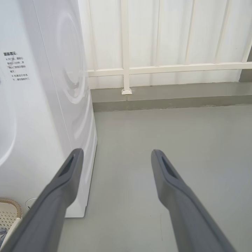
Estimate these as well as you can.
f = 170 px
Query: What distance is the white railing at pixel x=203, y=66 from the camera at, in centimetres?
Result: 110.2 centimetres
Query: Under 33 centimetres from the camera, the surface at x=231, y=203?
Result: no
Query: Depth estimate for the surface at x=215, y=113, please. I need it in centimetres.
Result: 104.1 centimetres
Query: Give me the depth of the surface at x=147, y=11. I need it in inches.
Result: 37.5 inches
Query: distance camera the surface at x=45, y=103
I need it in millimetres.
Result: 302 millimetres
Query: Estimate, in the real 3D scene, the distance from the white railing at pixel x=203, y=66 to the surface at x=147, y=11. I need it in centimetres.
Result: 47.6 centimetres
